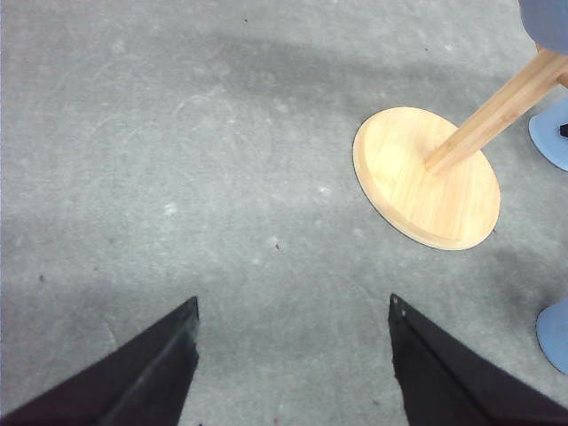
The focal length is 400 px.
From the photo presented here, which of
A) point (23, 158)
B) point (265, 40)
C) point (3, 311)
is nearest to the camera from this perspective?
point (3, 311)

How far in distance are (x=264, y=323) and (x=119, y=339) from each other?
87 millimetres

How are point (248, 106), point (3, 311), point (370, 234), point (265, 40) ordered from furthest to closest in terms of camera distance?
point (265, 40), point (248, 106), point (370, 234), point (3, 311)

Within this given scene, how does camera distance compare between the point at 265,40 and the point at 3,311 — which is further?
the point at 265,40

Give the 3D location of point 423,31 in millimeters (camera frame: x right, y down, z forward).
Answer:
(165, -233, 521)

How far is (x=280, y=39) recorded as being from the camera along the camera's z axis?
41.4 centimetres

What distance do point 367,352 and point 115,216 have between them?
0.639 feet

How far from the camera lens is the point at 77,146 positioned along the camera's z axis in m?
0.283

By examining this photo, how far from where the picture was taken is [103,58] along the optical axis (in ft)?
1.072

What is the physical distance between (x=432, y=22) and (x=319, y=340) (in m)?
0.461

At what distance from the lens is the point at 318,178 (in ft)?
1.127

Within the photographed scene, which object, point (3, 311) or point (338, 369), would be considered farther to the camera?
point (338, 369)

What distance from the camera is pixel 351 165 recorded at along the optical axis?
0.364m

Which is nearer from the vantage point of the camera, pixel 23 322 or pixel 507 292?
pixel 23 322

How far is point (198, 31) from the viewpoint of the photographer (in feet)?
1.241

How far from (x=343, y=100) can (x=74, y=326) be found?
0.988 feet

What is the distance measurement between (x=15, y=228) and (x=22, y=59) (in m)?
0.141

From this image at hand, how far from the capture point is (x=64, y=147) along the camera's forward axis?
0.915 ft

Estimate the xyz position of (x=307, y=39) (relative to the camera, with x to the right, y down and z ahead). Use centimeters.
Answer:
(1.3, -18.4, 43.0)

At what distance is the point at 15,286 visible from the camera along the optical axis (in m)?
0.229

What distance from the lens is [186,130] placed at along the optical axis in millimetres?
320

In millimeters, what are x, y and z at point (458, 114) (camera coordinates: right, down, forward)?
(185, -112, 460)

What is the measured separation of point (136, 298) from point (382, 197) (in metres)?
0.208
